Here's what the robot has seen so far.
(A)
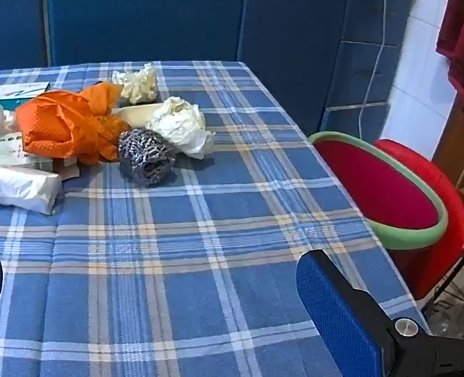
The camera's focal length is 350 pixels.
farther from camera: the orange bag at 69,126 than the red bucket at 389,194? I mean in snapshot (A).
no
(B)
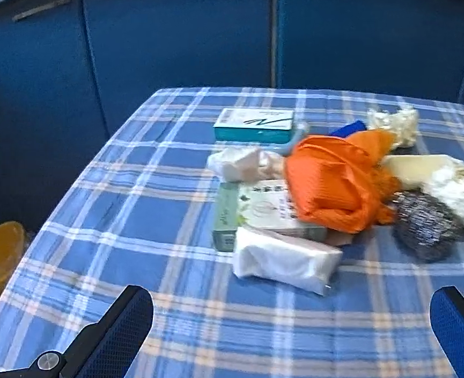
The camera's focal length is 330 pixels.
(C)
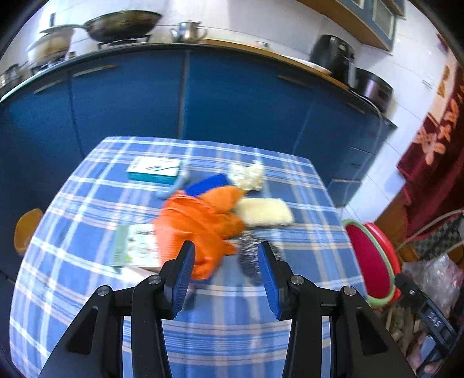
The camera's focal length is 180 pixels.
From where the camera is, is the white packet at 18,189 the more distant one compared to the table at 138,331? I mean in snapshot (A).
yes
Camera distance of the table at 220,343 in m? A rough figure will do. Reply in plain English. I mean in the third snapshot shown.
The camera depth at the table at 220,343 is 0.14 m.
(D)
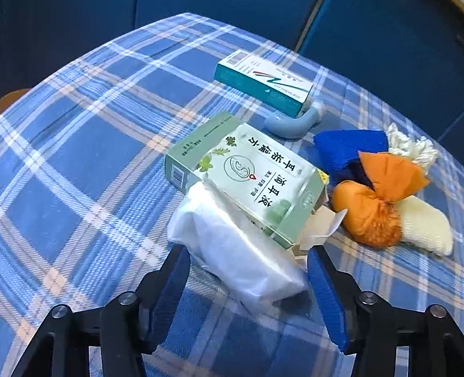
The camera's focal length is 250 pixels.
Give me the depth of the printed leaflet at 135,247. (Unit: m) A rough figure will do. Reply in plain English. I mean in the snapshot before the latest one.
From where the picture was taken, the printed leaflet at 135,247 is about 0.18 m away.
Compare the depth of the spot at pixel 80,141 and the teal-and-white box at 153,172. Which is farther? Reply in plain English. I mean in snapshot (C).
Between the spot at pixel 80,141 and the teal-and-white box at 153,172, the greater distance from the camera belongs to the spot at pixel 80,141.
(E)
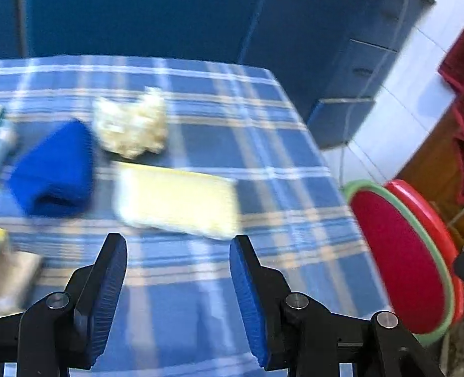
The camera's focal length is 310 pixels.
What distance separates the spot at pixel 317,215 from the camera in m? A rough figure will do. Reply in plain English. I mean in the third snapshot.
In camera coordinates, the spot at pixel 317,215 has a depth of 0.30 m.
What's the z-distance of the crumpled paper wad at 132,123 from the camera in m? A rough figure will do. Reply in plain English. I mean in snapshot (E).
Relative to the camera, the crumpled paper wad at 132,123 sits at a depth of 0.22 m.
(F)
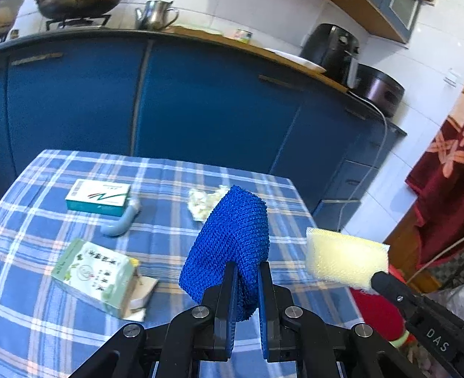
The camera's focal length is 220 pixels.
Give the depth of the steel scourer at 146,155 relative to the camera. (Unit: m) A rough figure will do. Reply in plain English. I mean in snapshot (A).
Relative to the camera, the steel scourer at 146,155 sits at a depth of 0.29 m.
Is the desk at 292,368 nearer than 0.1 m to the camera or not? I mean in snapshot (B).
no
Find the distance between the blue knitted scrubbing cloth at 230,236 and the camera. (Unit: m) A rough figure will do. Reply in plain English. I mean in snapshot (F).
Looking through the camera, the blue knitted scrubbing cloth at 230,236 is about 0.12 m away.
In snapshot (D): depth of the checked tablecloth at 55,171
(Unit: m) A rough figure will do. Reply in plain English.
In camera coordinates, the checked tablecloth at 55,171 has a depth of 0.14 m.
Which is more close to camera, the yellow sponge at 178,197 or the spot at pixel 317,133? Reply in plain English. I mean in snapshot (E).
Of the yellow sponge at 178,197 and the spot at pixel 317,133, the camera is closer to the yellow sponge at 178,197.
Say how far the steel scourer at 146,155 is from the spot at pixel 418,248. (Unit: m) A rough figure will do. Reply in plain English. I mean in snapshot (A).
The direct distance between the steel scourer at 146,155 and the spot at pixel 418,248 works out to 0.34 m.
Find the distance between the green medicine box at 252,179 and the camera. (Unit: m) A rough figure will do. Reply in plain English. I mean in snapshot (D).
The camera depth at the green medicine box at 252,179 is 0.14 m.
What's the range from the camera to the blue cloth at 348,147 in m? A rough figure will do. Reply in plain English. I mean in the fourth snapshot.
Relative to the camera, the blue cloth at 348,147 sits at a depth of 0.17 m.
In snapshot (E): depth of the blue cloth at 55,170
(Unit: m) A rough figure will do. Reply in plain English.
The range from the camera to the blue cloth at 55,170 is 0.18 m.
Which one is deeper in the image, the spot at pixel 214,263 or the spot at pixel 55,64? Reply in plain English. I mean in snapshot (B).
Of the spot at pixel 55,64 and the spot at pixel 214,263, the more remote from the camera is the spot at pixel 55,64.
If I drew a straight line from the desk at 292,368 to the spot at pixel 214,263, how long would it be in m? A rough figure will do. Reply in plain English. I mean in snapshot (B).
Going straight from the desk at 292,368 to the spot at pixel 214,263 covers 0.10 m.
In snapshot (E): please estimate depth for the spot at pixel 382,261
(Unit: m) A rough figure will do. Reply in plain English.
The spot at pixel 382,261 sits 0.49 m from the camera.
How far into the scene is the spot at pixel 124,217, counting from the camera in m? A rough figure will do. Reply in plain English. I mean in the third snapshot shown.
The distance from the camera to the spot at pixel 124,217 is 0.23 m.
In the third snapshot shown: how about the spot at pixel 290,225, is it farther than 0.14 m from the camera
yes
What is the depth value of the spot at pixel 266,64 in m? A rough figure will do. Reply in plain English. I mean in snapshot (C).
Judging by eye, the spot at pixel 266,64 is 0.44 m from the camera.
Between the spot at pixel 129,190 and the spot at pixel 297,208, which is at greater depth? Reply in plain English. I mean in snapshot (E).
Comparing the spot at pixel 129,190 with the spot at pixel 297,208, the object at greater depth is the spot at pixel 297,208.
